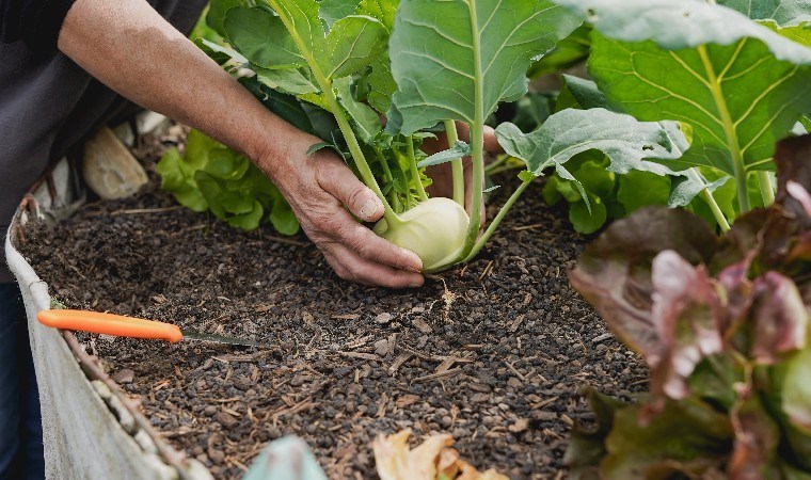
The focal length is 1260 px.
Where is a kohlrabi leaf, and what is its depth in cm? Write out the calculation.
Pixel: (595, 137)
Edge pixels: (497, 137), (687, 145)
Apparent span = √((687 - 497)² + (145 - 137)²) = 190 px
Physical span ≈ 16.2 cm
Distance from the camera = focal length · physical span / apparent span = 1260 · 16.2 / 190 = 107.4 cm
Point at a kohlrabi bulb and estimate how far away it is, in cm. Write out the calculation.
Pixel: (430, 232)
Edge pixels: (376, 233), (466, 229)
Apparent span = √((466 - 376)² + (233 - 229)²) = 90 px
Physical span ≈ 8.1 cm
Distance from the camera = focal length · physical span / apparent span = 1260 · 8.1 / 90 = 113.4 cm
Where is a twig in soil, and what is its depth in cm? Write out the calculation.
Pixel: (144, 210)
Edge pixels: (110, 213), (183, 207)
Apparent span = √((183 - 110)² + (213 - 207)²) = 73 px
Physical span ≈ 7.6 cm
Distance from the camera = focal length · physical span / apparent span = 1260 · 7.6 / 73 = 131.2 cm
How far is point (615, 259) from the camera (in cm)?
86.6
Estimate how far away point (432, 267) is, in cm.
113.3
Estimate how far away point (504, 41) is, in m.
1.042
